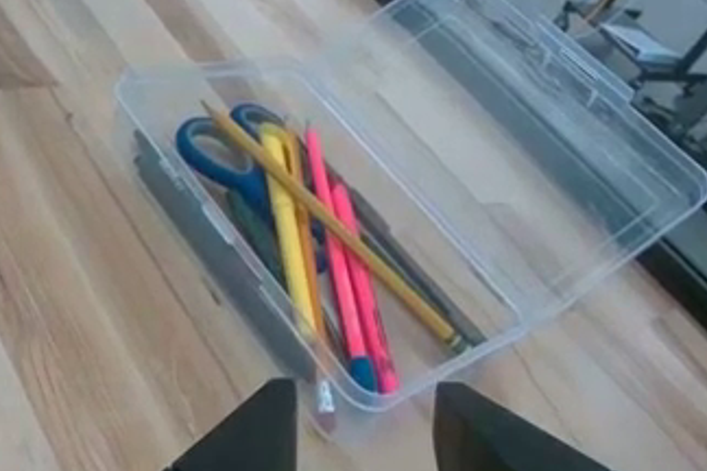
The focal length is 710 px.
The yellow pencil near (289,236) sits 0.344 m from the camera.
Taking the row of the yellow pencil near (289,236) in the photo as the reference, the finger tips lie below it.
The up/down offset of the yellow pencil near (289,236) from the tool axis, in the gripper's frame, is 0.043 m down.
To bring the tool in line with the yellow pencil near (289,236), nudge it left.
